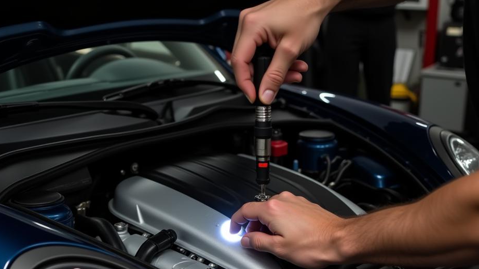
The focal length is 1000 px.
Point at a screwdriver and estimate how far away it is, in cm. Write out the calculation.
Position in the image: (262, 124)
Edges: (261, 45), (262, 201)
Size in pixels = sqrt((262 - 261)^2 + (201 - 45)^2) = 156 px
True size ≈ 26.9 cm
Depth = focal length * true size / size in pixels = 1000 * 26.9 / 156 = 172.4 cm
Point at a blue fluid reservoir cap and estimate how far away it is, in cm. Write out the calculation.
Position in the image: (316, 136)
Edges: (298, 135), (334, 137)
Size in pixels = sqrt((334 - 298)^2 + (137 - 135)^2) = 36 px
True size ≈ 7.6 cm
Depth = focal length * true size / size in pixels = 1000 * 7.6 / 36 = 211.1 cm
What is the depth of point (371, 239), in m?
1.461
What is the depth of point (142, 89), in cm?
215.4
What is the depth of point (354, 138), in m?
2.132
